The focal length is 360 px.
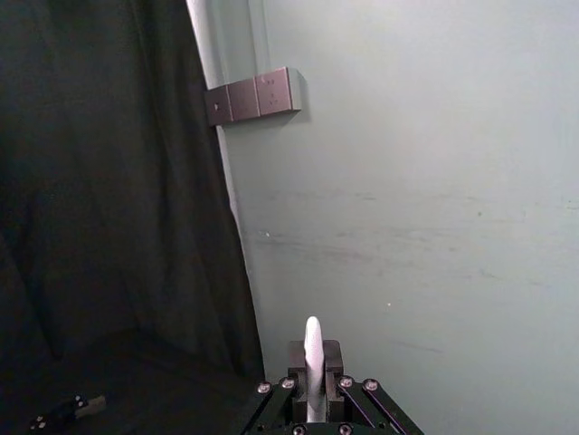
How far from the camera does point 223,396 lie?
609 mm

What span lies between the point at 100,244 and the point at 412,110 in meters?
0.746

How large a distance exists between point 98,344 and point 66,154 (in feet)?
1.478

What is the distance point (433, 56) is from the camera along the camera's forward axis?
1.993 ft

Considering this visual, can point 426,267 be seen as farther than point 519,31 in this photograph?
Yes

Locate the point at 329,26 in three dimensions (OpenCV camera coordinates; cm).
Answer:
(8.0, -37.7, 69.9)

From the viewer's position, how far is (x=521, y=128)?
0.562m

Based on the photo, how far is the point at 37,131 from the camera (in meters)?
0.727

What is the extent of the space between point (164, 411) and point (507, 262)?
25.40 inches

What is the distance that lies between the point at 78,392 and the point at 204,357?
0.366m

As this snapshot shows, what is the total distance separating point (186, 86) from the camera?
2.892ft

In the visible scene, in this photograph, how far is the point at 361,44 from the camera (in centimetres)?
67.4

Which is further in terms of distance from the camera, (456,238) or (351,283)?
(351,283)

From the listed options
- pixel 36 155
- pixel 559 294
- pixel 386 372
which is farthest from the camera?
pixel 386 372

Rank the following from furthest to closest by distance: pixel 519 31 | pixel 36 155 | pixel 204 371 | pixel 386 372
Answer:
pixel 386 372 → pixel 36 155 → pixel 204 371 → pixel 519 31

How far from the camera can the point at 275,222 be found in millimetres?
916

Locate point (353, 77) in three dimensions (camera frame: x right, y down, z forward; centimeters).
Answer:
(12.7, -27.6, 69.9)

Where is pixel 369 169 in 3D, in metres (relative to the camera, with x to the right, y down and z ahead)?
(0.165, -0.098, 0.730)

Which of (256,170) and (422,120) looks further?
(256,170)

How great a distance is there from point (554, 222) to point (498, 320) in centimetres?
20.6

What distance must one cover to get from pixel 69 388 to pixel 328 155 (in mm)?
712

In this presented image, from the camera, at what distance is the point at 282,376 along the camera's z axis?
1.056m

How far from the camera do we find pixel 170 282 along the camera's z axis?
0.945 meters
